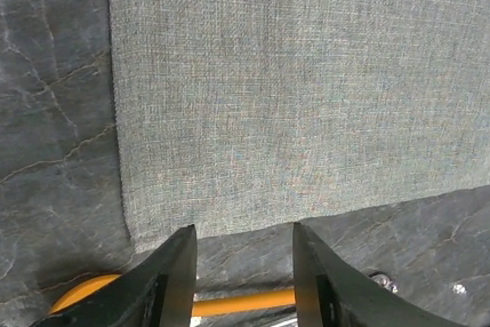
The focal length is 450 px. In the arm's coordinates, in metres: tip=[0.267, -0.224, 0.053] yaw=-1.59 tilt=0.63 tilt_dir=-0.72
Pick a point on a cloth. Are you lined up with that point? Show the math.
Cloth: at (331, 58)
Going straight down, the gripper lands at: (198, 187)
Gap right in the picture ≈ 0.062 m
Gap up in the picture ≈ 0.048 m
Picture right, in the arm's axes = (cos(yaw), sin(yaw)) = (cos(-1.59), sin(-1.59)) = (-0.019, -1.000)
Picture up, in the arm's axes = (-sin(yaw), cos(yaw)) = (1.000, -0.019)
Move = gap right · picture right + gap up · picture up = 0.062 · (-0.019, -1.000) + 0.048 · (1.000, -0.019) = (0.047, -0.063) m
Target = tip + move = (0.267, -0.224) + (0.047, -0.063) = (0.314, -0.287) m
Distance to move = √(0.047² + (-0.063)²) = 0.079 m
Lined up (within 0.02 m)? 0.079 ≥ 0.02, so no
